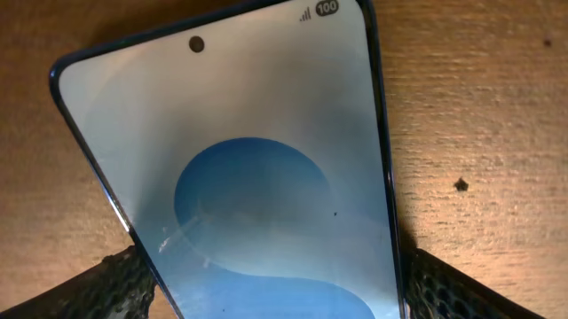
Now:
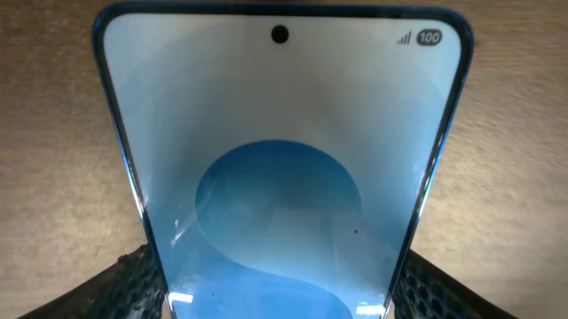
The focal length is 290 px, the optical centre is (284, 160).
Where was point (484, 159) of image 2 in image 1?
[555, 202]
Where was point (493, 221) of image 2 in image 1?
out of view
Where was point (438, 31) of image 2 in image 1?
moved
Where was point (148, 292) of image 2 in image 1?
on the gripper
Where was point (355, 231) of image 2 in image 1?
moved
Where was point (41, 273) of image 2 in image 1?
out of view
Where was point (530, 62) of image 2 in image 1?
out of view
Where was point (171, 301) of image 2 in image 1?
moved
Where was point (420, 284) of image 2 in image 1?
on the gripper
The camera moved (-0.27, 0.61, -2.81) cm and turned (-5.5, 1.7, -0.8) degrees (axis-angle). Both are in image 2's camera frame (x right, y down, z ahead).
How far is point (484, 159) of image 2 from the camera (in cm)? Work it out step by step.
Match in image 1: (555, 202)
Lens distortion: small
Without the rotation = (555, 202) rotated by (5.5, -1.7, 0.8) degrees = (536, 177)
Parallax in x = 536 - 484 = 52 px
Pixels from centre = 536 - 284 = 252 px
Depth = (focal length * move right - pixels from centre * move ahead) / parallax = (290 * (-0.27) - 252 * (-2.81)) / 52 = (-78.3 - (-708.12)) / 52 = 629.82 / 52 = 12.1 cm
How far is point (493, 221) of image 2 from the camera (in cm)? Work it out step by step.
Match in image 1: out of view, so can't triangulate
Depth by eye: about 13.5 cm
